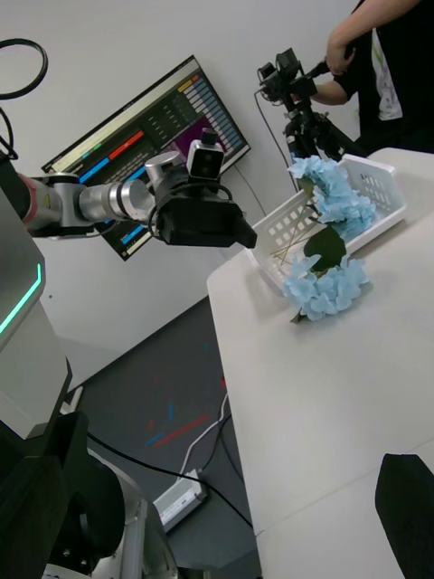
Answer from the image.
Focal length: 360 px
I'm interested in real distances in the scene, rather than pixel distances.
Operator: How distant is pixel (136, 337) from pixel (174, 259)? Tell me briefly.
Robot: The distance is about 0.79 m.
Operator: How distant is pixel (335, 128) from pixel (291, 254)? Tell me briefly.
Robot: The distance is about 0.55 m.
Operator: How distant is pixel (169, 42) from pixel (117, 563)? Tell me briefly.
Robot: The distance is about 2.49 m.
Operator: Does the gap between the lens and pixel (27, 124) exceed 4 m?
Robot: No
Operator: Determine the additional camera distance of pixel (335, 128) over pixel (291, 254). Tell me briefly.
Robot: 0.22 m farther.
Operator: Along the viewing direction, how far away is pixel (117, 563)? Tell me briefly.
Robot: It's about 0.45 m away.
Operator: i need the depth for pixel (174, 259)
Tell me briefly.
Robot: Its depth is about 2.74 m.
